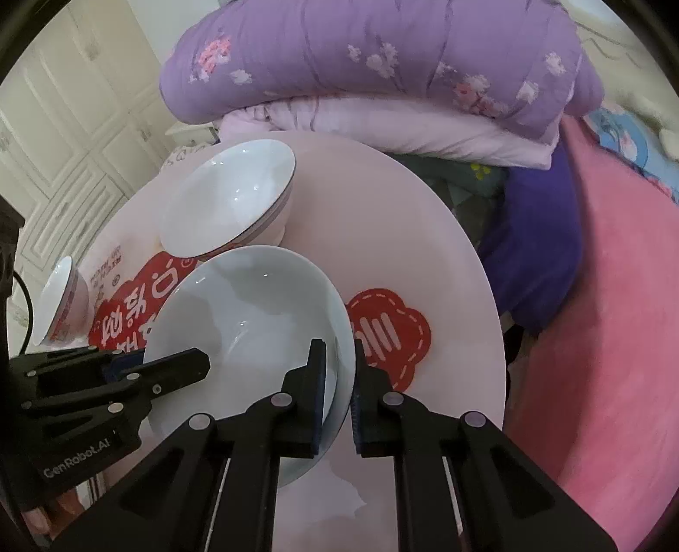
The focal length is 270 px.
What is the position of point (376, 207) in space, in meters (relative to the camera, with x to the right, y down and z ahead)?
(0.030, -0.055, 0.208)

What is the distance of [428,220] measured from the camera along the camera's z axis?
192 millimetres

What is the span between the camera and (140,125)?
3.913 ft

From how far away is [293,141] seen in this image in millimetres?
287

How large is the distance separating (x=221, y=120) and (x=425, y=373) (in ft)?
2.400

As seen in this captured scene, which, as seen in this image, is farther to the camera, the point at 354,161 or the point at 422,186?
the point at 354,161

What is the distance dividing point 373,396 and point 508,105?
16.23 inches

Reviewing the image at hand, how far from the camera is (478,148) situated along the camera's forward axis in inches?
15.84

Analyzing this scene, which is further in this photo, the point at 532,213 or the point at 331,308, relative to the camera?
the point at 532,213

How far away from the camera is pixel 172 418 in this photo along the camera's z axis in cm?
10.5

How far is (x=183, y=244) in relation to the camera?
0.165 m

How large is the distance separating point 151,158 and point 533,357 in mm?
2174

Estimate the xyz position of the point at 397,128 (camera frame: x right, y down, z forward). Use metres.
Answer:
(0.114, -0.290, 0.458)

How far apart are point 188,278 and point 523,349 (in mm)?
666

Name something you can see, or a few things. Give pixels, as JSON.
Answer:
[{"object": "smaller bowl", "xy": [62, 297]}]

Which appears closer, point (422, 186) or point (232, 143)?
point (422, 186)

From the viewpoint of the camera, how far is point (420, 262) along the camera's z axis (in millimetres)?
175

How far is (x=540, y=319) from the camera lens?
404 mm
